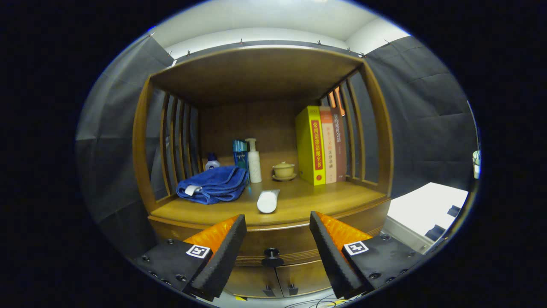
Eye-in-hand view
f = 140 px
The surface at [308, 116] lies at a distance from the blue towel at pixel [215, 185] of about 0.373 m.
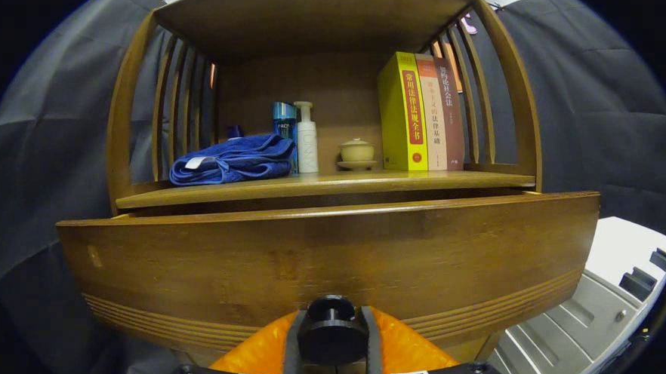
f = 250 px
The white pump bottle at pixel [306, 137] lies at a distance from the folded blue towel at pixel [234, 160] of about 0.257 m.
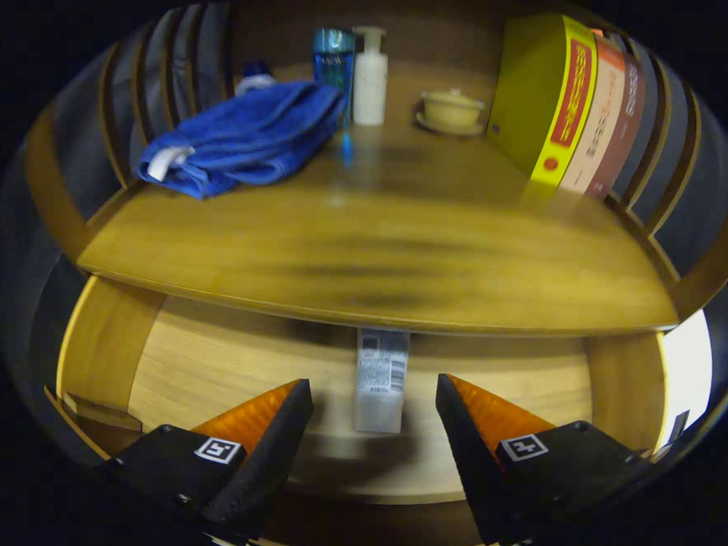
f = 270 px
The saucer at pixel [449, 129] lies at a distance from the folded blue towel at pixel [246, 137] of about 0.278 m.
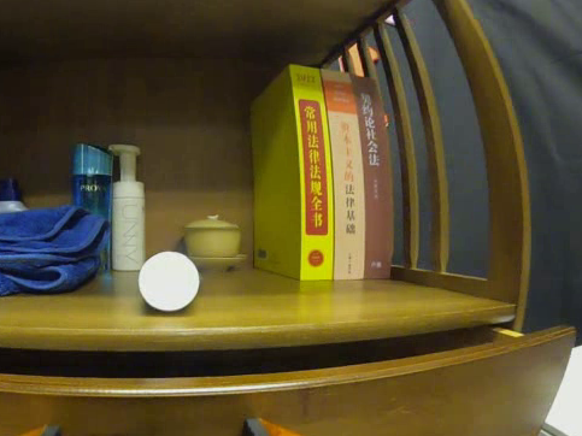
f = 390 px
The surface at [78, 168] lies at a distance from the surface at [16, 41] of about 0.271 m.
